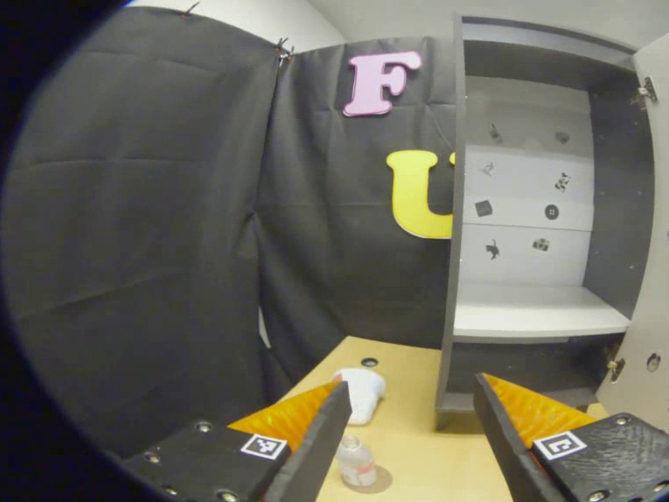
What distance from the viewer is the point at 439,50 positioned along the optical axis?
2.474ft

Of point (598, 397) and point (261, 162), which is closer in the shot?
point (598, 397)

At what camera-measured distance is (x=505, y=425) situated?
0.075 m

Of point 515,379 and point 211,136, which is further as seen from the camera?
point 211,136

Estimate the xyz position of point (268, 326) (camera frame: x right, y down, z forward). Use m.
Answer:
(-0.308, 0.376, 1.194)

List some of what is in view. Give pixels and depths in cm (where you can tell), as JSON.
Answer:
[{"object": "table", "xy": [422, 499]}, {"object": "coaster", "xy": [380, 482]}, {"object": "white soft toy", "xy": [361, 382], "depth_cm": 63.1}]

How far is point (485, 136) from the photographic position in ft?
1.903

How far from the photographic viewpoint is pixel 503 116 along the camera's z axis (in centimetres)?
54.6

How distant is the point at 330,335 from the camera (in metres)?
1.077

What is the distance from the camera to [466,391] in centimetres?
49.7

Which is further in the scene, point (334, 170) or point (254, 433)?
point (334, 170)

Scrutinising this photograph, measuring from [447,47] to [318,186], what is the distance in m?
0.808

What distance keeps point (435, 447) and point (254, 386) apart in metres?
0.851

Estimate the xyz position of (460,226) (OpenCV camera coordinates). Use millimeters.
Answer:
(186, -41, 382)

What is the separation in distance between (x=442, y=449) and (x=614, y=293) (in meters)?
0.568

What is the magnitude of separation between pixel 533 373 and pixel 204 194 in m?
1.165

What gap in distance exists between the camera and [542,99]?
1.579ft

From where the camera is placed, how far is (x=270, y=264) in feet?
3.654
